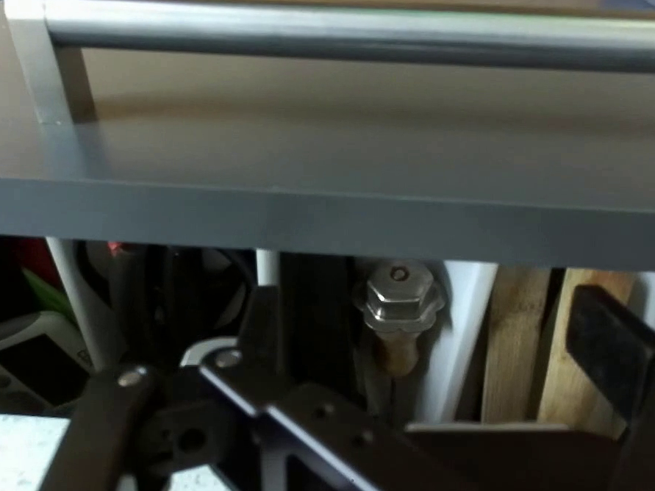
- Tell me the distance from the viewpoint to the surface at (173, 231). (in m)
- 0.146 m or so.
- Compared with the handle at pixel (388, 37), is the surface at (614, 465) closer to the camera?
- Yes.
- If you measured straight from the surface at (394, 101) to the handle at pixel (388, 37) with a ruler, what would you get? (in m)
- Roughly 0.035 m in a straight line.
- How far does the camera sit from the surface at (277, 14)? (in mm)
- Around 139 mm.
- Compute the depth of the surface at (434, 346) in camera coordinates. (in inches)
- The surface at (434, 346) sits about 11.0 in away.
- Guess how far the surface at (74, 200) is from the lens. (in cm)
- Roughly 14.1 cm from the viewpoint.
